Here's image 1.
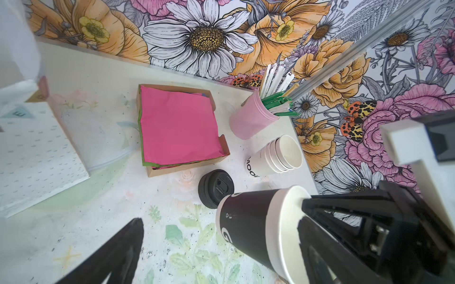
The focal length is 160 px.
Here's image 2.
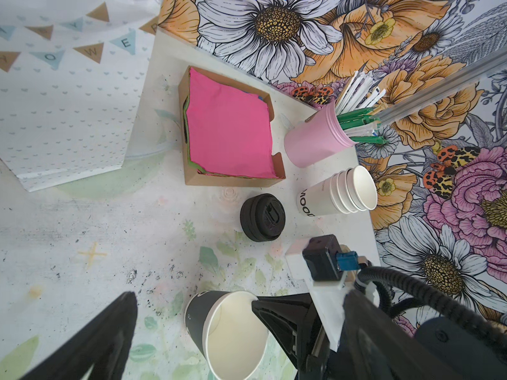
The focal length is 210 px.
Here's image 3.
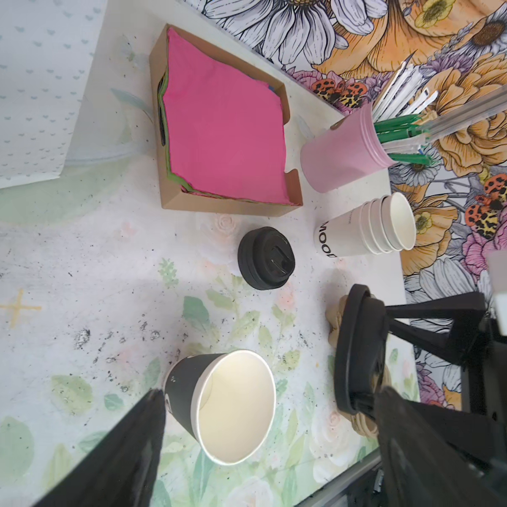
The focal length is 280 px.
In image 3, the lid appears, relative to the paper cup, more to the left.
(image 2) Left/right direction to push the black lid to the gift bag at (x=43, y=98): left.
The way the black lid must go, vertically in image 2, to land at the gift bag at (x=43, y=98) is up.
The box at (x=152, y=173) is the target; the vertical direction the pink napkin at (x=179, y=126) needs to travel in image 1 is down.
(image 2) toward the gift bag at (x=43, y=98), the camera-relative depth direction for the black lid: closer
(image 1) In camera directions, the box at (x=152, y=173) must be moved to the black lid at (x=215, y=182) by 5 in right, 1 in down and 2 in forward.
